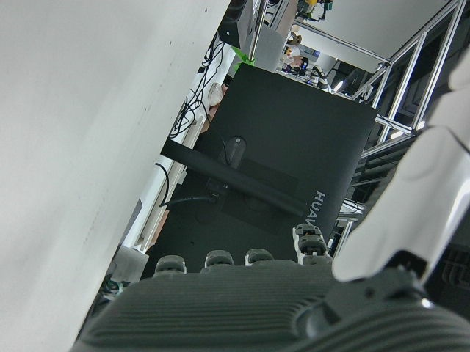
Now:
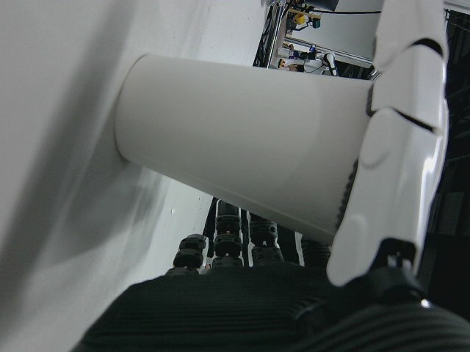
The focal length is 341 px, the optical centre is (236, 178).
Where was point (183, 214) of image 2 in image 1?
[144, 21]
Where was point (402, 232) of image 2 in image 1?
moved
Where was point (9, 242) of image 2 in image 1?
out of view
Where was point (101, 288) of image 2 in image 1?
out of view
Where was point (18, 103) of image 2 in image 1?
out of view
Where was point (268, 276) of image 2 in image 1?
on the gripper
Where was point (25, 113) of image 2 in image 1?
out of view
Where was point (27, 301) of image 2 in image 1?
out of view
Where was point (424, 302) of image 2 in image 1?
on the gripper
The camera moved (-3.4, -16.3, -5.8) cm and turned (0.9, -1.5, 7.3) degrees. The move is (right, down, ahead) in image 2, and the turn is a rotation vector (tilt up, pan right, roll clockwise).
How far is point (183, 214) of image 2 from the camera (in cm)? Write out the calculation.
Same point in image 1: (144, 21)
Lens distortion: small
Without the rotation = (144, 21) rotated by (-0.9, 1.5, -7.3) degrees = (136, 41)
Shift in y = 41 − 214 = -173 px
Pixels from centre = 41 − 178 = -137 px
Depth = (focal length × move down − pixels from centre × move ahead) / shift = (341 × (-16.3) − (-137) × (-5.8)) / (-173) = (-5558.3 − 794.6) / (-173) = -6352.9 / (-173) = 36.7 cm
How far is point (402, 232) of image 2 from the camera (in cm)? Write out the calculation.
Same point in image 1: it moved, so can't triangulate
Estimated depth ≈ 7.2 cm
